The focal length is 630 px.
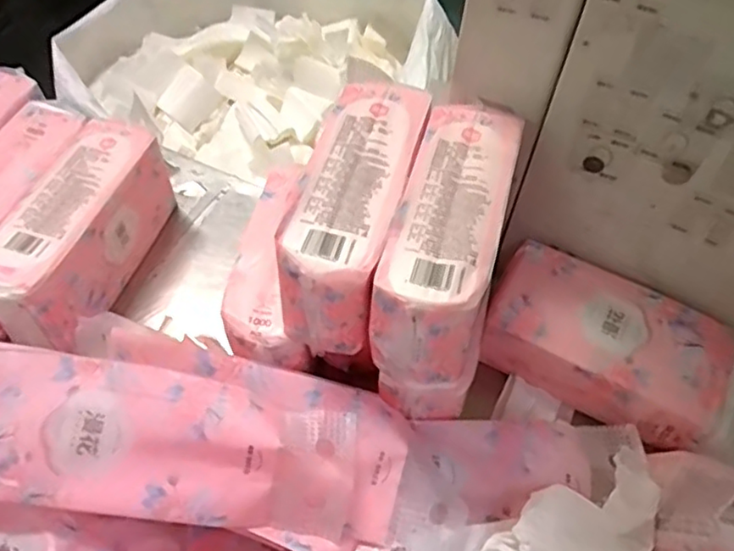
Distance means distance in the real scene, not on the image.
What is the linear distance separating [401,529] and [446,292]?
22.6cm

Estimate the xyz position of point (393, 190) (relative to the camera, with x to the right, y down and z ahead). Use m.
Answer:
(0.023, -0.074, 0.544)

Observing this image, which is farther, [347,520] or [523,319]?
[523,319]

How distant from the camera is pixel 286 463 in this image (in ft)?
1.741

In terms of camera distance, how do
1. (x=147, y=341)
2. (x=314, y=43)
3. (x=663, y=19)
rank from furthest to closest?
(x=314, y=43) → (x=147, y=341) → (x=663, y=19)

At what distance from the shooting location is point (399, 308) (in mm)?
479

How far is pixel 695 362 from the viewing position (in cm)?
63.9

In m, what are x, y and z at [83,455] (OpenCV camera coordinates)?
(-0.234, 0.149, 0.518)

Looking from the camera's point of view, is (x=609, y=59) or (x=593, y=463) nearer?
(x=609, y=59)

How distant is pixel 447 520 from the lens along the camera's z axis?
57.0cm

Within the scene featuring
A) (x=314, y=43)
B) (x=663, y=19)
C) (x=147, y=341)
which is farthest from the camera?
(x=314, y=43)

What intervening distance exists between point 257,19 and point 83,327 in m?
1.384

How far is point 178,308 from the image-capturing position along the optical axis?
78.4 cm

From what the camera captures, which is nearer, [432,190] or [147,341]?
[432,190]

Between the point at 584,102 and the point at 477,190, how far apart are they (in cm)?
14.4

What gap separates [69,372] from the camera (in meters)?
0.548

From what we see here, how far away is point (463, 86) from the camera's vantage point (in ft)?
2.093

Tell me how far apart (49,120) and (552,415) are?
700 millimetres

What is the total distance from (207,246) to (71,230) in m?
0.202

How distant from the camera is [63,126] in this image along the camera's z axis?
30.90 inches

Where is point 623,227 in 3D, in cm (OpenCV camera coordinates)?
(27.2, -5.1, 66.7)

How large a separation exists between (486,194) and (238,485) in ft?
1.064

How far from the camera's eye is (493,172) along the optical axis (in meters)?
0.558
